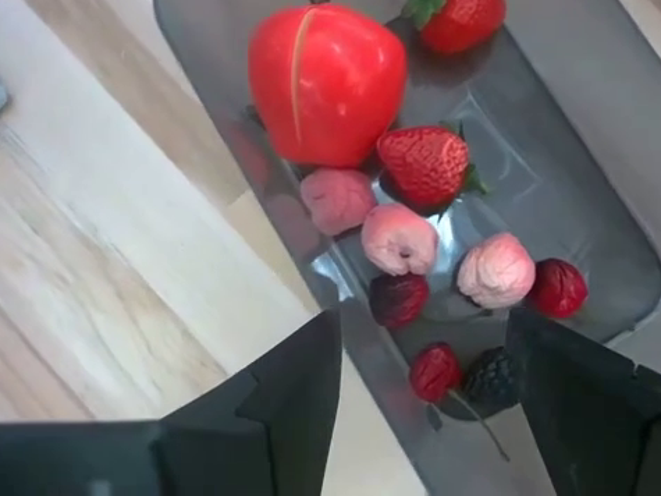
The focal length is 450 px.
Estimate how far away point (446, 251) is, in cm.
20.2
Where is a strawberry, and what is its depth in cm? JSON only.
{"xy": [457, 20], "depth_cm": 18.1}
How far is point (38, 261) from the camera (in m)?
0.200
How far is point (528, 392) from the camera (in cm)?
9.4
